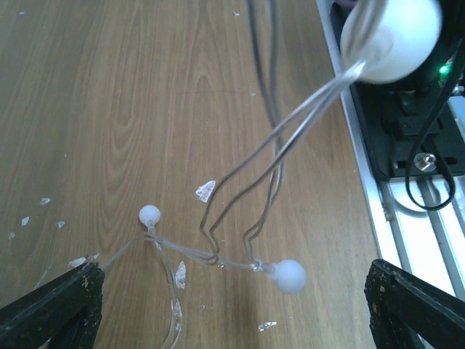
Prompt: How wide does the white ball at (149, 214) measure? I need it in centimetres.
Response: 1.7 centimetres

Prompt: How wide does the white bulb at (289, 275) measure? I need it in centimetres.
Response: 2.2 centimetres

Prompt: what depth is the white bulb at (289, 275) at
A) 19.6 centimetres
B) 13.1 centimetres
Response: A)

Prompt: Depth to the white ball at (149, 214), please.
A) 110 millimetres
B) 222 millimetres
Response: B)

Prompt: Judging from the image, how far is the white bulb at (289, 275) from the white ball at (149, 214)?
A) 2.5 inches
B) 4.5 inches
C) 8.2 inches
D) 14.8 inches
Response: B)

